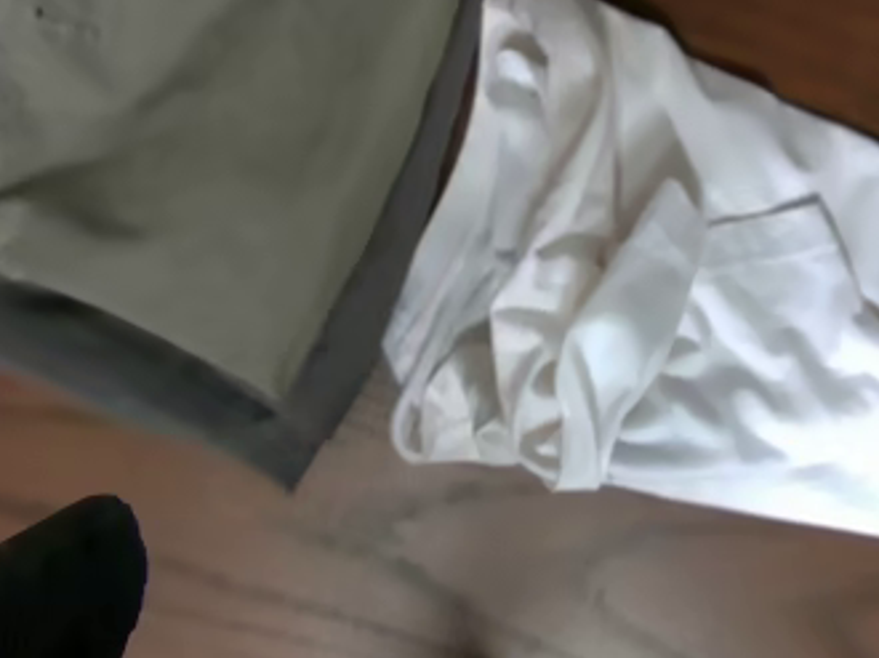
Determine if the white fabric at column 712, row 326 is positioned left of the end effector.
no
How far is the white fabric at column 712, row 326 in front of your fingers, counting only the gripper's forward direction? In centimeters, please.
Along the gripper's pointing direction, the white fabric at column 712, row 326 lies ahead of the fingertips by 24.1 cm.
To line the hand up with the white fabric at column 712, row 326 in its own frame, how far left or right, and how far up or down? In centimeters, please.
The alignment correction needed for the white fabric at column 712, row 326 in the tool frame is 6.9 cm right and 12.5 cm down.
